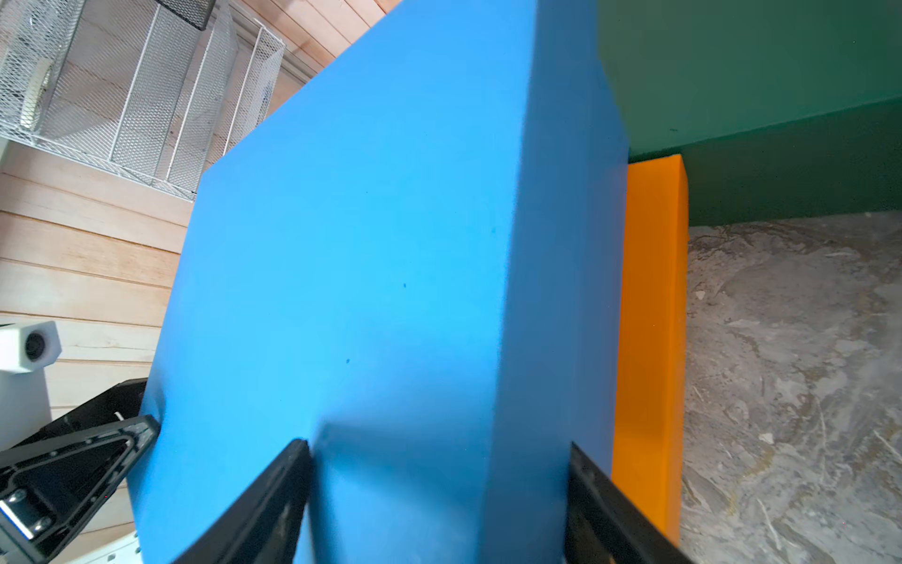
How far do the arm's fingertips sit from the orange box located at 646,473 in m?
0.101 m
